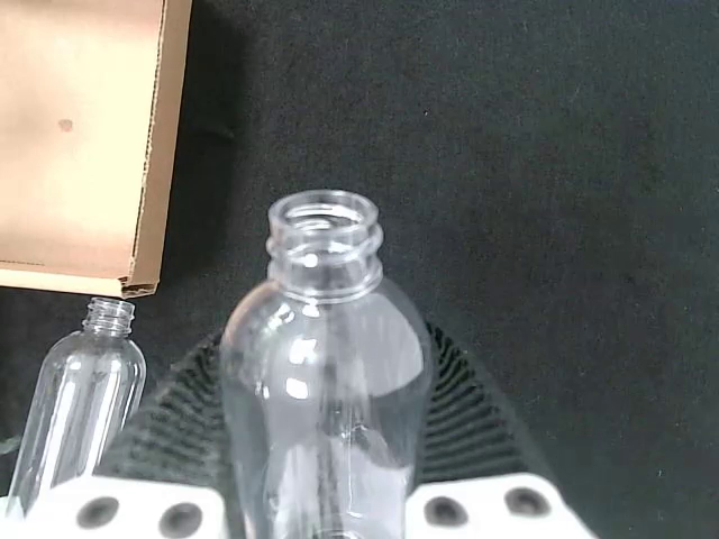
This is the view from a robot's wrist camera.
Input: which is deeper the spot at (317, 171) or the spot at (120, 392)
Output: spot at (317, 171)
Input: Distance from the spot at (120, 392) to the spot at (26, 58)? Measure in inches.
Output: 6.4
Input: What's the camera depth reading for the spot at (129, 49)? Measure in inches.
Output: 9.7
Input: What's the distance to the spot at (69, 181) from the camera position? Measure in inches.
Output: 9.6
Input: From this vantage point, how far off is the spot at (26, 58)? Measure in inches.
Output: 9.5
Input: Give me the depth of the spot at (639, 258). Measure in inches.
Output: 10.8
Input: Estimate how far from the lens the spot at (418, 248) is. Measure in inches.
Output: 10.3
